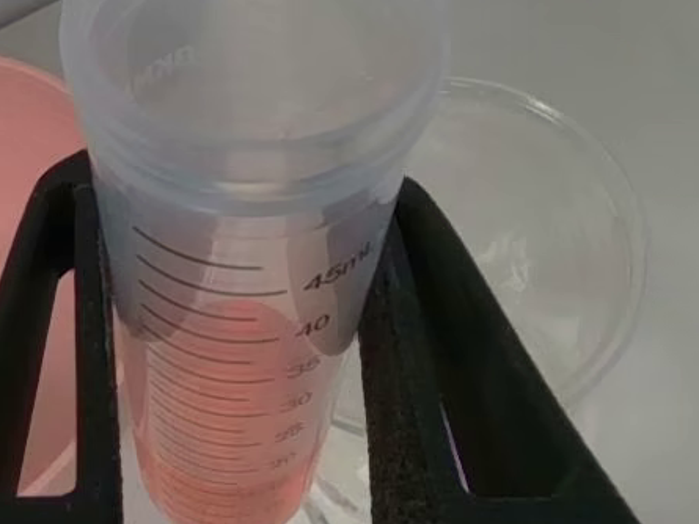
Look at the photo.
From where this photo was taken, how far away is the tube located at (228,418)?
0.125 meters
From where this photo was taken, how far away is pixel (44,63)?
0.365 meters
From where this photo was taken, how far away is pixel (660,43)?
0.350 meters
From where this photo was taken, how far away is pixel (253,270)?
0.100 meters
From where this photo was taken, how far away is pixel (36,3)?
0.377 meters
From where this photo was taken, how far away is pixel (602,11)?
0.356 meters
